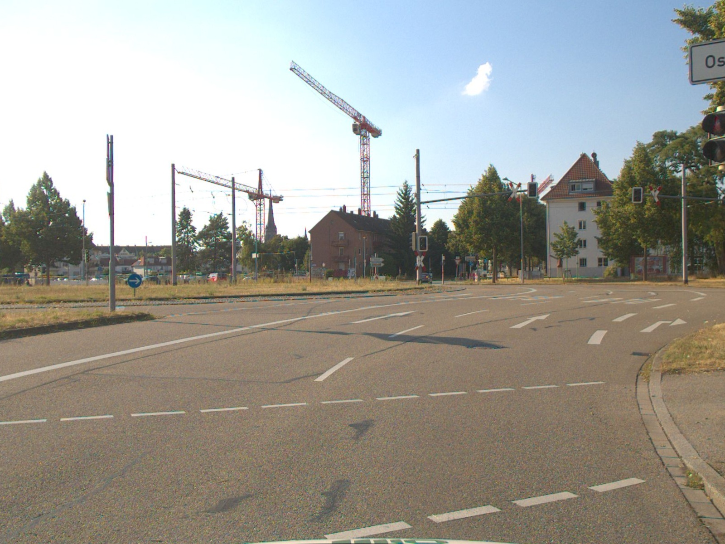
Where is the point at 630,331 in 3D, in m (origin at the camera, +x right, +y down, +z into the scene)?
(6.25, 1.31, 17.16)

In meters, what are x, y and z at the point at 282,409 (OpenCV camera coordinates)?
(-0.87, 1.43, 7.97)

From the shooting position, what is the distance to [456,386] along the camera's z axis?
9.61 m

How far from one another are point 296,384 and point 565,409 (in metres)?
3.48

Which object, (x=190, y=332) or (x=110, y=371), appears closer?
(x=110, y=371)

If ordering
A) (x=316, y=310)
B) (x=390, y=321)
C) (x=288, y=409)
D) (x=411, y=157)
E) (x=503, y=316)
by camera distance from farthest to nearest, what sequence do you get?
1. (x=411, y=157)
2. (x=316, y=310)
3. (x=503, y=316)
4. (x=390, y=321)
5. (x=288, y=409)

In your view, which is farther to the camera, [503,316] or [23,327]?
[503,316]

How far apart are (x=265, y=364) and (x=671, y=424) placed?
6294 mm

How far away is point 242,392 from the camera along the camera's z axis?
9024 millimetres

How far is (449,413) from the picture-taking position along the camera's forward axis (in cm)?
777

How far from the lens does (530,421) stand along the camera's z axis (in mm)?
7483

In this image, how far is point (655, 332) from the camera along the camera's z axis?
1662 cm

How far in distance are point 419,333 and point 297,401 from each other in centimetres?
876

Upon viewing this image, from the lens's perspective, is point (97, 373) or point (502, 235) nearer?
point (97, 373)

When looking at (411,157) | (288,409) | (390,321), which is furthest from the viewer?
(411,157)

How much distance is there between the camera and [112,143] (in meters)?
21.3

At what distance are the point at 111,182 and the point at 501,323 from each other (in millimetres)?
11785

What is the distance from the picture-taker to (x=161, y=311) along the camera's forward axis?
79.9 feet

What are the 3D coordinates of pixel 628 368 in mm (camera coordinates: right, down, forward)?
(4030, 1395, 11175)

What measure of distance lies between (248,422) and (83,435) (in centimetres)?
154

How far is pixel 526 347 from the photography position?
14.1 meters

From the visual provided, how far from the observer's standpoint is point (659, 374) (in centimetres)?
1035

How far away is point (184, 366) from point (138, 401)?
295cm
